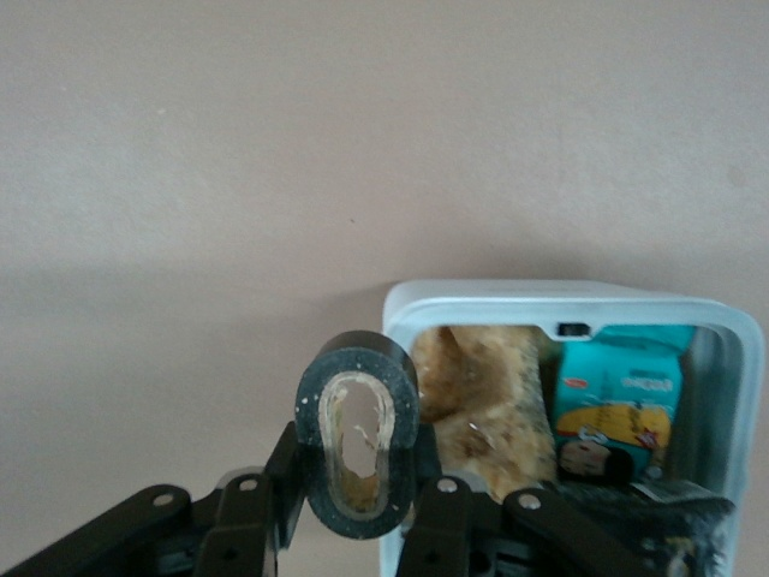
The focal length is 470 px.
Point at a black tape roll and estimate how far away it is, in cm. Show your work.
Position in the image: (358, 357)
Opposite edges: (357, 331), (357, 537)
Size in the image = 537 - 331 = 206 px
True size ≈ 6.3 cm
Distance = focal length · true size / size in the image = 470 · 6.3 / 206 = 14.4 cm
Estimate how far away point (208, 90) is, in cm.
27.4
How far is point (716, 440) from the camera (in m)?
0.191
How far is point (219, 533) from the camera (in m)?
0.092
